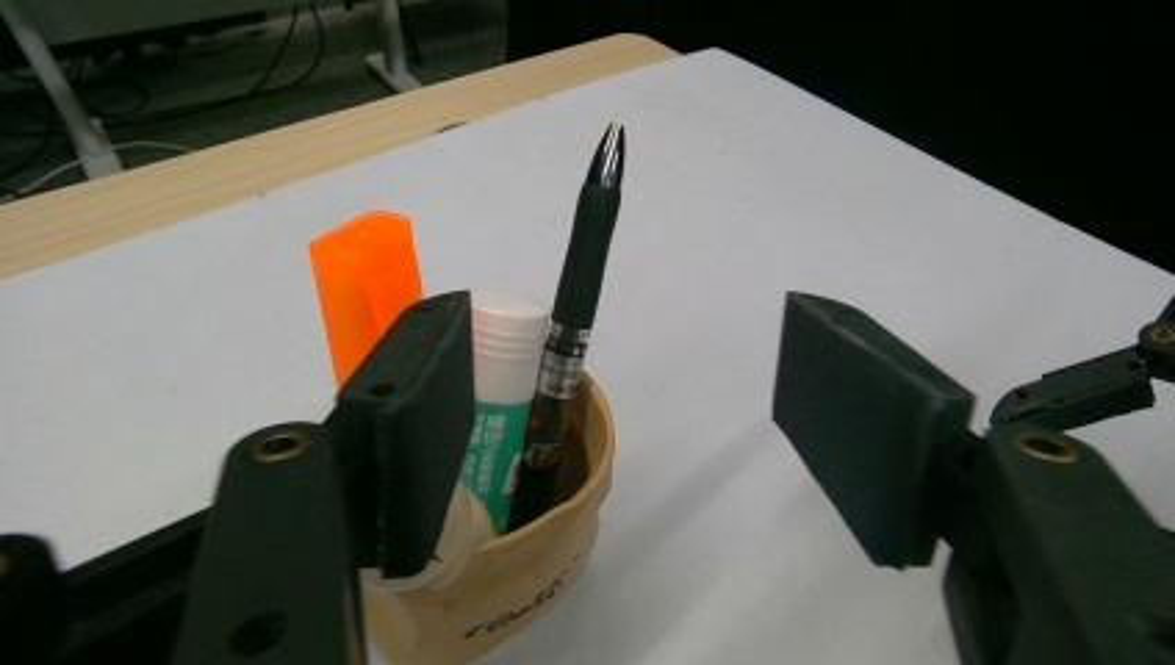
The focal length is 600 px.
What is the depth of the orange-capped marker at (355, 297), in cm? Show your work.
Actual span: about 2.3 cm
Opposite edges: (319, 305), (422, 284)
Span in pixels = sqrt((422 - 319)^2 + (305 - 284)^2) = 105 px
Distance from the camera = focal length * actual span / span in pixels = 600 * 2.3 / 105 = 13.1 cm
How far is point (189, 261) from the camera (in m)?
0.30
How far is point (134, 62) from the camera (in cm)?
162.9
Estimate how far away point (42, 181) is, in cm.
129.4
